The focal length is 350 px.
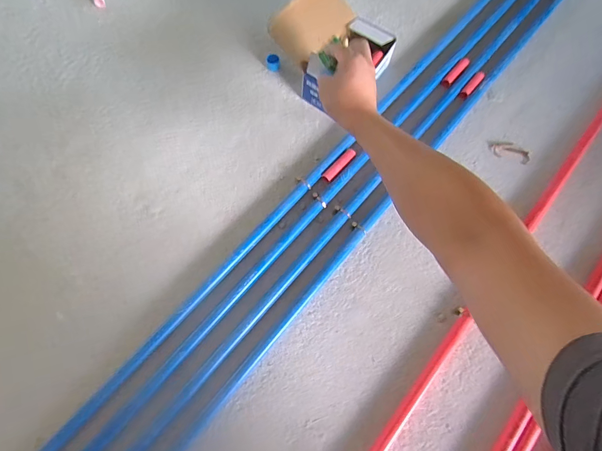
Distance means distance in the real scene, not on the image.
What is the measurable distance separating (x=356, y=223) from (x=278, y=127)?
0.24 metres

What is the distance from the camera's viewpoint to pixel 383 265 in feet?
1.96

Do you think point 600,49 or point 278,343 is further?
point 600,49

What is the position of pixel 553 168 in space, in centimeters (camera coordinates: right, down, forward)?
(47.6, -10.7, 66.2)

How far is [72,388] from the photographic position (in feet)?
1.64

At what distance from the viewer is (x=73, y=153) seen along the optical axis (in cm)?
64.3

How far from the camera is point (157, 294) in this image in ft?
1.81

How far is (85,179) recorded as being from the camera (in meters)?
0.62

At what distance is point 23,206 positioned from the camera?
0.60m

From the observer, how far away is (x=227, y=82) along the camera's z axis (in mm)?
709

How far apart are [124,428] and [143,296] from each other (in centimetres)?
18.0

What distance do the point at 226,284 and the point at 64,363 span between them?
0.25 meters

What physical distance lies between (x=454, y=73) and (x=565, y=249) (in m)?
0.40

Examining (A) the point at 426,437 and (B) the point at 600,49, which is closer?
(A) the point at 426,437

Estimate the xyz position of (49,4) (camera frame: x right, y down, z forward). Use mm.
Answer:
(-547, -482, 761)

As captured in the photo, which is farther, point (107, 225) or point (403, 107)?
point (403, 107)

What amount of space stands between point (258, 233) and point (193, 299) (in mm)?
147

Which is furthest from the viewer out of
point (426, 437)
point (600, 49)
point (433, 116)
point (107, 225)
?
point (600, 49)

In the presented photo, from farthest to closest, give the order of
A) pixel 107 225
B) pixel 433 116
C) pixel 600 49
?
pixel 600 49 → pixel 433 116 → pixel 107 225

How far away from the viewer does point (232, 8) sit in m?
0.76

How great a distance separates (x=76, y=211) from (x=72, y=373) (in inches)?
10.35

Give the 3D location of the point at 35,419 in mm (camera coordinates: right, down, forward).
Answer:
(-371, 271, 489)

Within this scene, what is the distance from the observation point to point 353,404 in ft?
1.70
